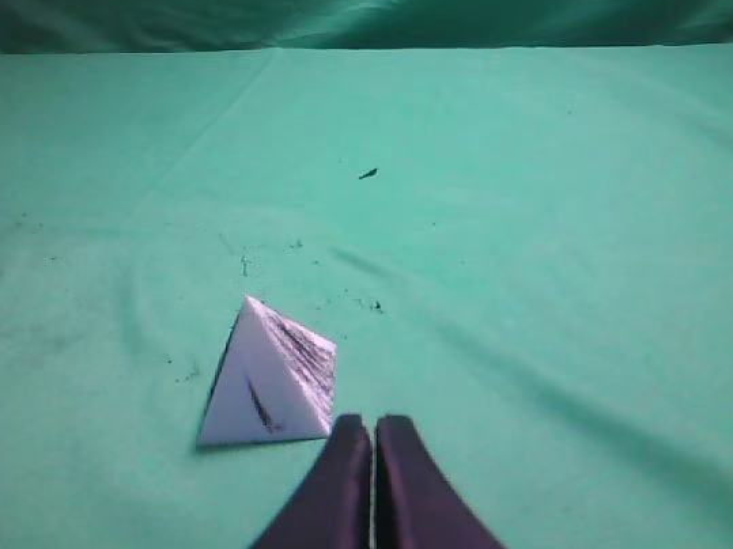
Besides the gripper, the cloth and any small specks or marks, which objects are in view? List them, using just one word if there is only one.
Pyramid
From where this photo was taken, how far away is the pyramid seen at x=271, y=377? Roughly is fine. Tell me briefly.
Estimated at 286 mm.
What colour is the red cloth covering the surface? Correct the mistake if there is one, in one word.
Green
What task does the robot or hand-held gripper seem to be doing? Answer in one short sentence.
It seems to be approaching a white pyramid, perhaps to pick it up, or moving away after placing it.
